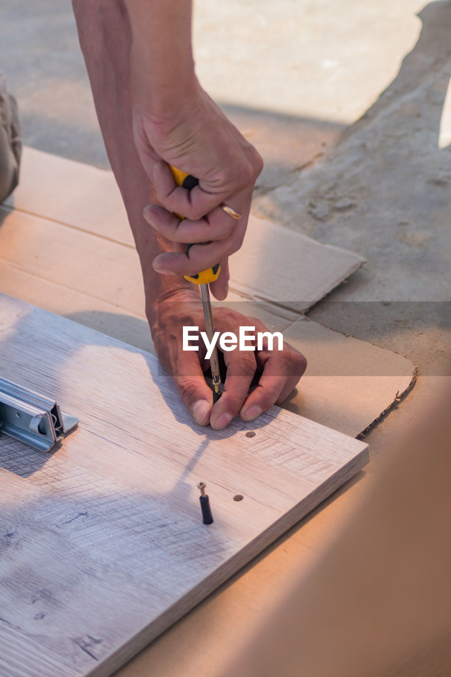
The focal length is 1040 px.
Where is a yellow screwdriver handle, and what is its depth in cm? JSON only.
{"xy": [215, 268], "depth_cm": 70.9}
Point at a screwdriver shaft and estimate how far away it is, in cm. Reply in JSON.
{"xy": [210, 336], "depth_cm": 75.6}
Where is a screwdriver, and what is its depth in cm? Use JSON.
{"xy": [204, 286], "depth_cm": 72.7}
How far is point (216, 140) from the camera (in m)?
0.658
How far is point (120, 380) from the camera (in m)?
0.804
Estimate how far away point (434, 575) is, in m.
0.678
